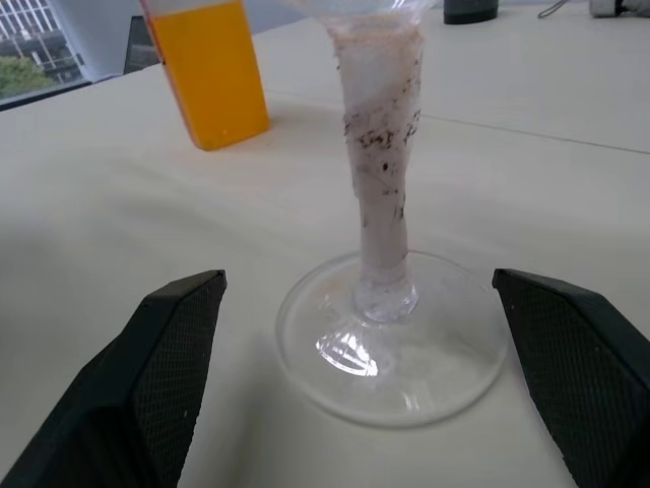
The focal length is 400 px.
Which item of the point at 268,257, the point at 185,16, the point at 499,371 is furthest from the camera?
the point at 185,16

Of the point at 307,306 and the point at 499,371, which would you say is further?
the point at 307,306

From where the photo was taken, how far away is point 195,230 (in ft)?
0.66

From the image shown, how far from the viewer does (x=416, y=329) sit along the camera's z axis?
118 mm

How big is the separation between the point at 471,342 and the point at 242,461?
6.8 cm

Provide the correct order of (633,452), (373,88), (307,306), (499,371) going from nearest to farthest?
1. (633,452)
2. (373,88)
3. (499,371)
4. (307,306)

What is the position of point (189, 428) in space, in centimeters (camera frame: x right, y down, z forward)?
(-2.4, 3.4, 7.3)

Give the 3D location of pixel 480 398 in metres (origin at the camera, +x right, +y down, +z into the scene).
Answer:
(0.040, 0.038, 0.098)

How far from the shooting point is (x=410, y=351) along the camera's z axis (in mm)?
113

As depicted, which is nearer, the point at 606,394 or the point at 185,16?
the point at 606,394

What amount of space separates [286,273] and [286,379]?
0.05 meters

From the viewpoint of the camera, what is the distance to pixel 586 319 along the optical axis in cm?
6.8

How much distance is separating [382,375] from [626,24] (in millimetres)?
451

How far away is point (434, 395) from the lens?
3.96 inches

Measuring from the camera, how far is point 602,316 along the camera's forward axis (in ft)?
0.23

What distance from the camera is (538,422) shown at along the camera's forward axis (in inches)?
3.58

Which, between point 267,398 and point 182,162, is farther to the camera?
point 182,162

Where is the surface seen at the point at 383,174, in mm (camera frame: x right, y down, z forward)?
(15, -16, 94)

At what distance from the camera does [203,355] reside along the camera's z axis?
85 mm

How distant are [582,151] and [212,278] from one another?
7.45 inches

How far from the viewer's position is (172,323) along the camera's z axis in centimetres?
6.9

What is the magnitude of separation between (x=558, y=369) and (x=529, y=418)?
0.076 ft

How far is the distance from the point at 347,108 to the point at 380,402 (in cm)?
7.3
